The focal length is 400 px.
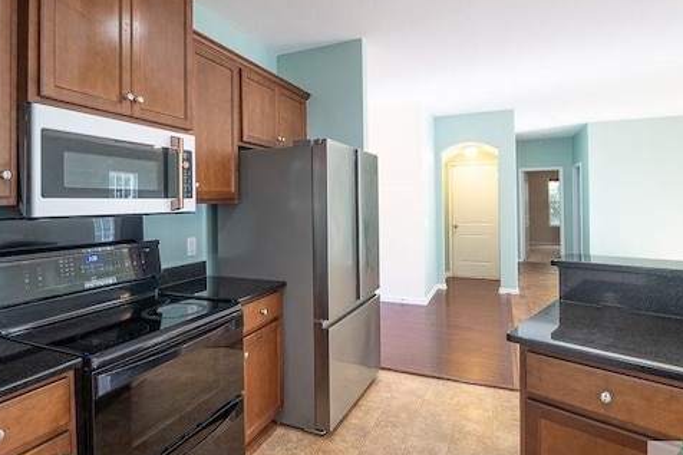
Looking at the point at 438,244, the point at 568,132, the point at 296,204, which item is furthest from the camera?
the point at 568,132

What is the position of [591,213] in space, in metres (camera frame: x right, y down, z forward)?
(4.19, -0.26, 6.62)

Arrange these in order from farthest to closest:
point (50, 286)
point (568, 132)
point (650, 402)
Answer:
point (568, 132) > point (50, 286) > point (650, 402)

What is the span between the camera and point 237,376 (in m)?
1.95

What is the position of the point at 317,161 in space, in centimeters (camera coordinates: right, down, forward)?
(-14, -39, 227)

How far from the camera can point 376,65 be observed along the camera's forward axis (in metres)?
3.64

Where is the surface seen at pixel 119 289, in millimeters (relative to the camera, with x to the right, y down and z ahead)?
(-1049, 285, 1915)

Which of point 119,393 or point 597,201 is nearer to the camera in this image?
point 119,393

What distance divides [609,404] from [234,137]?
2192mm

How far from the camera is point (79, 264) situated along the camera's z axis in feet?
5.78

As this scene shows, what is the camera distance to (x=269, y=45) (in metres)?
3.12

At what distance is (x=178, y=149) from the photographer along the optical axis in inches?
73.5

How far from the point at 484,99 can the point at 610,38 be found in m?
1.96

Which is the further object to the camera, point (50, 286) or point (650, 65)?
point (650, 65)

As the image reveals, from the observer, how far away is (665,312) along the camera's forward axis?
158 centimetres

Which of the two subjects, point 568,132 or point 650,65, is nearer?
point 650,65

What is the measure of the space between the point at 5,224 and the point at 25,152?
1.35 ft

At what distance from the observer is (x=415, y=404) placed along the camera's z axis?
278cm

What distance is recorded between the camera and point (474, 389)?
294 centimetres

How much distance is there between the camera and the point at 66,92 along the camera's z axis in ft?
4.61

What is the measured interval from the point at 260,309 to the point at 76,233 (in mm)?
957

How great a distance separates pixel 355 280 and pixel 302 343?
53 centimetres

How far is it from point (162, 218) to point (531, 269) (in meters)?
7.41
